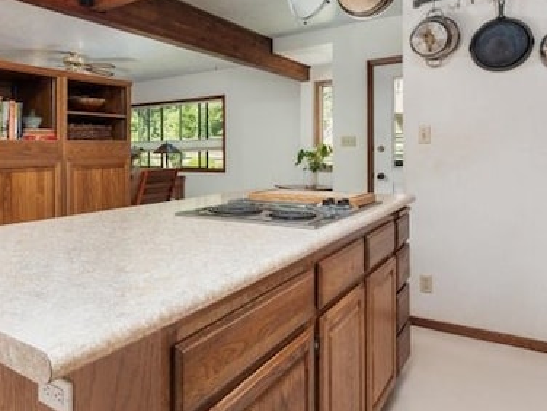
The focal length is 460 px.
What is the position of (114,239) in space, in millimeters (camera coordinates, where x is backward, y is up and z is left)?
(-1244, -95, 445)

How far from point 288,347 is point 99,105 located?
2713 millimetres

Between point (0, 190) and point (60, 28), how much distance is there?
92.0 inches

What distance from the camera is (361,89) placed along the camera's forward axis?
451cm

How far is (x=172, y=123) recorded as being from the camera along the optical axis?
7.01 m

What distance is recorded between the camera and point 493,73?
2781 millimetres

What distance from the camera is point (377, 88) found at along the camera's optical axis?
4.47m

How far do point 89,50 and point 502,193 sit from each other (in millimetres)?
4397

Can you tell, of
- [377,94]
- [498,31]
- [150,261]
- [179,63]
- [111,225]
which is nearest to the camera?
[150,261]

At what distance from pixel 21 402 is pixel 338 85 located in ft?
13.5

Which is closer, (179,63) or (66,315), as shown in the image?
(66,315)

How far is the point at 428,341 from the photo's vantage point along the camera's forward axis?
9.44 feet

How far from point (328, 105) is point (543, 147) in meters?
3.54

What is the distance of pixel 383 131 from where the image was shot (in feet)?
14.7

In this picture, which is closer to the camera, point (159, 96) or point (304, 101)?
point (304, 101)

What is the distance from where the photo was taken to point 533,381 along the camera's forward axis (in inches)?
98.0

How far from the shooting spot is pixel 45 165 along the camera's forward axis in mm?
2730

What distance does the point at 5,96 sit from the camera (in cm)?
287

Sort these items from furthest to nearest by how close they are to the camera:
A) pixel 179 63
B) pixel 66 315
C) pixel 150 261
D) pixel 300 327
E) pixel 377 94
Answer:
pixel 179 63 > pixel 377 94 > pixel 300 327 > pixel 150 261 > pixel 66 315

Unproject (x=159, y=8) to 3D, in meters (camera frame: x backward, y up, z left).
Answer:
(-3.30, 1.50, 0.87)

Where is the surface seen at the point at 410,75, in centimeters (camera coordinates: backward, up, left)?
(-299, 83, -85)

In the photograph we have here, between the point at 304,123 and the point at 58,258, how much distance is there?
203 inches

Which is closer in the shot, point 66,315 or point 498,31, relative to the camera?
point 66,315
